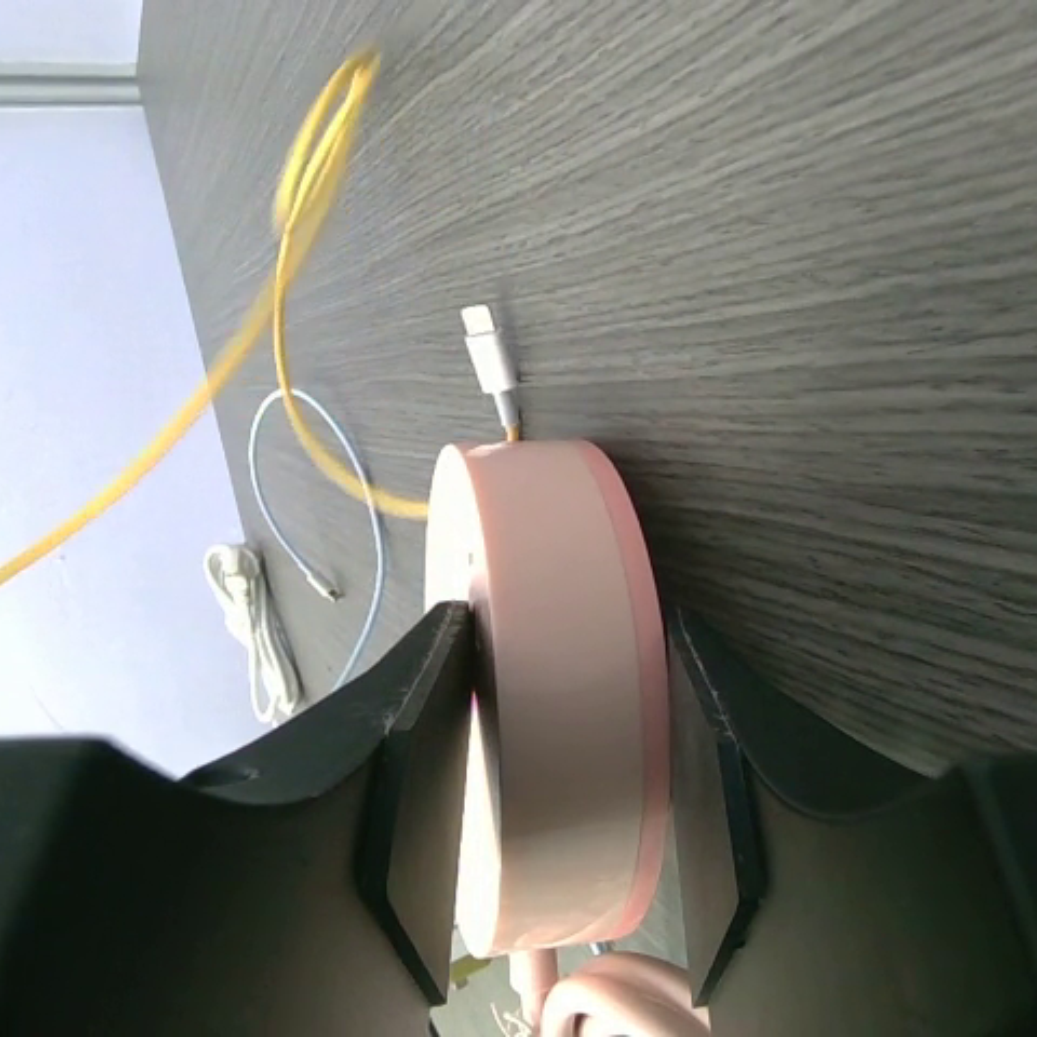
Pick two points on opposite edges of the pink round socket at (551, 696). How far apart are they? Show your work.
True size ≈ 8.7 cm
Opposite edges: (527, 443), (576, 942)
Size in pixels = √((576 − 527)² + (942 − 443)²) = 501 px
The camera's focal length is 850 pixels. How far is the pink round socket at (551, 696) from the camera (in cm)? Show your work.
Distance = focal length × true size ÷ size in pixels = 850 × 8.7 ÷ 501 = 14.8 cm
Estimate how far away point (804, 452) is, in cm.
12.4
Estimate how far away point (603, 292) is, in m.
0.161
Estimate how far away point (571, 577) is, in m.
0.133
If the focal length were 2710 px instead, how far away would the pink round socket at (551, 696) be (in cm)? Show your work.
Distance = focal length × true size ÷ size in pixels = 2710 × 8.7 ÷ 501 = 47.1 cm
